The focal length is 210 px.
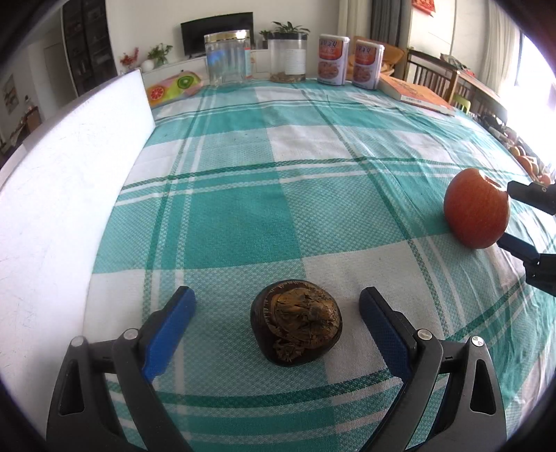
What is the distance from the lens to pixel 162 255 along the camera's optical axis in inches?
5.13

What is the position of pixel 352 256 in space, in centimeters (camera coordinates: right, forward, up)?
(4.9, 12.9, -1.7)

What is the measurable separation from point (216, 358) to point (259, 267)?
2.31 inches

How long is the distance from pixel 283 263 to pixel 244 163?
10.8 cm

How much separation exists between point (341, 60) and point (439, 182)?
33.4cm

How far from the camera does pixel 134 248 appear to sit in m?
0.133

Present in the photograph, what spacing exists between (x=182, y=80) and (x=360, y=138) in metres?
0.353

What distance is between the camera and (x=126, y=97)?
165 millimetres

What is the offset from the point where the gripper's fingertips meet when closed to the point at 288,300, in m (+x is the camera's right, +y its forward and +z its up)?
(0.006, -0.040, 0.004)

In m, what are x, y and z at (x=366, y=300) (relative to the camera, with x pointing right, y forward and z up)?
(0.047, 0.100, -0.036)

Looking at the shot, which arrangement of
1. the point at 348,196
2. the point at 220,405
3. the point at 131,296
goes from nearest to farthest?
the point at 220,405 → the point at 131,296 → the point at 348,196

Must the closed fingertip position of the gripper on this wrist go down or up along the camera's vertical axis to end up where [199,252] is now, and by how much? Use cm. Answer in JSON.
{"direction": "up", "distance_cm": 2.0}

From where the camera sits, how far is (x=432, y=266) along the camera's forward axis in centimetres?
12.1

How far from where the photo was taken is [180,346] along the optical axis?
96mm

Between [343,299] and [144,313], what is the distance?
0.388 feet

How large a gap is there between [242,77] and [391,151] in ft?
1.085

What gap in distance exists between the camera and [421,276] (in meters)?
0.117

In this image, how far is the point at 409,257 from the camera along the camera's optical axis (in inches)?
4.99

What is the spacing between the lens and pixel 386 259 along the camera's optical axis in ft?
0.417

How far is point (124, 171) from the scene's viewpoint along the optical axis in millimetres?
180

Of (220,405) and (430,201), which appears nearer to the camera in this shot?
(220,405)

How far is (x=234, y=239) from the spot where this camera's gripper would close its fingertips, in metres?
0.040

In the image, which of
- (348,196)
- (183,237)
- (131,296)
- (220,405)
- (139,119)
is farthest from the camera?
(139,119)

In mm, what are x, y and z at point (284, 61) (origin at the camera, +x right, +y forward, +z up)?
(18, 342, 348)

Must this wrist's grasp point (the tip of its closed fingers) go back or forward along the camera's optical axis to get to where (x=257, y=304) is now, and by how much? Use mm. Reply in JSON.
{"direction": "back", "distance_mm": 38}

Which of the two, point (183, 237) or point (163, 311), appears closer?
point (163, 311)
